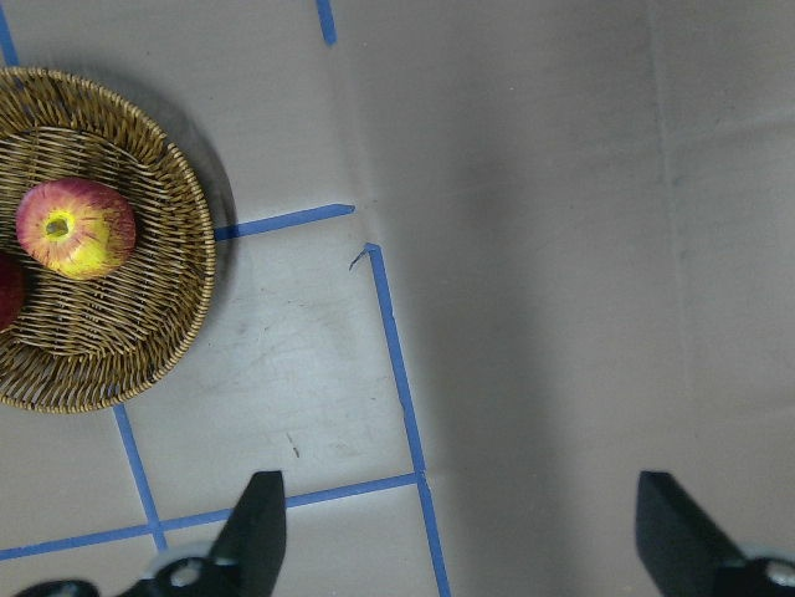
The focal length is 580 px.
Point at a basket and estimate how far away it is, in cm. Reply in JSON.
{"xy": [87, 345], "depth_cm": 46.7}
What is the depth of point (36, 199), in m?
0.39
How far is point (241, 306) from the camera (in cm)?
47.0
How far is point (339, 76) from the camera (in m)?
0.43
